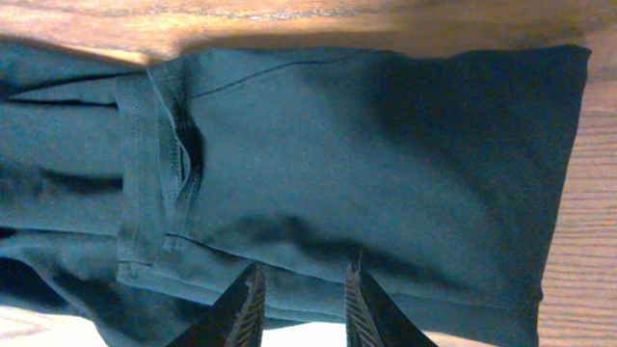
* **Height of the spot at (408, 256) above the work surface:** 1 inch.
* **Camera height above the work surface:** 7 inches.
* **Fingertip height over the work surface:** 4 inches.
